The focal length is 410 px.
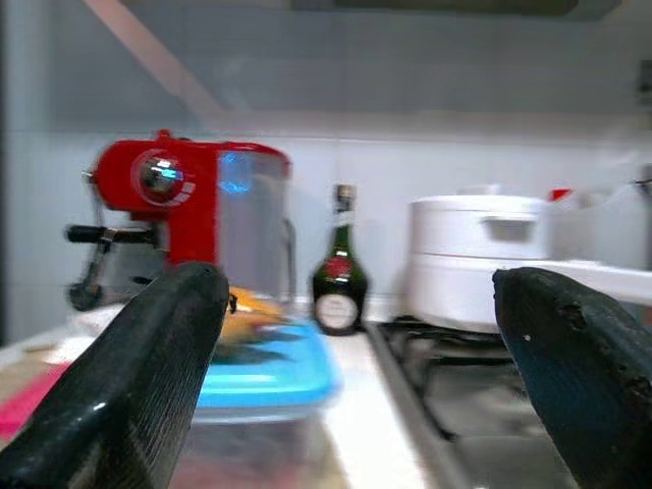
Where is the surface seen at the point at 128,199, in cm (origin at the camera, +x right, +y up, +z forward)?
(-25.3, 5.3, 52.8)

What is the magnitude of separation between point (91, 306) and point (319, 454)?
0.41 m

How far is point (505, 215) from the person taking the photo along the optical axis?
19.30 inches

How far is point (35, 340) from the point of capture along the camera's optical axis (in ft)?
1.70

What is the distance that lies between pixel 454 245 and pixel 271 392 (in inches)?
14.20

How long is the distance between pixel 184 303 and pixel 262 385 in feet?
0.53

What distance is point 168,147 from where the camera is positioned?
1.709 ft

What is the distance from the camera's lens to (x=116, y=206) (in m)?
0.54

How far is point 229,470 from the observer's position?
228 mm

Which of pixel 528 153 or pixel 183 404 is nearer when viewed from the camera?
pixel 183 404

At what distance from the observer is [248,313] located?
260 mm

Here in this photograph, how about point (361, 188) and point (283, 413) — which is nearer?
point (283, 413)

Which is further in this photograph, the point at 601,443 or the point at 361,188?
the point at 361,188

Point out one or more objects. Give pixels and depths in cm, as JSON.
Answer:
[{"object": "bottle", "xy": [336, 281], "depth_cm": 62.9}, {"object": "blue-lidded food tub", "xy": [260, 373], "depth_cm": 23.8}]

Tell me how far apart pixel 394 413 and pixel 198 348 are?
1.080ft

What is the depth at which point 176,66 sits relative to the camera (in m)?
0.75

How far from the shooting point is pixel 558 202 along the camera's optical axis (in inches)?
27.63

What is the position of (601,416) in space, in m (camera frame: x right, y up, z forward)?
(0.044, -0.028, 0.066)
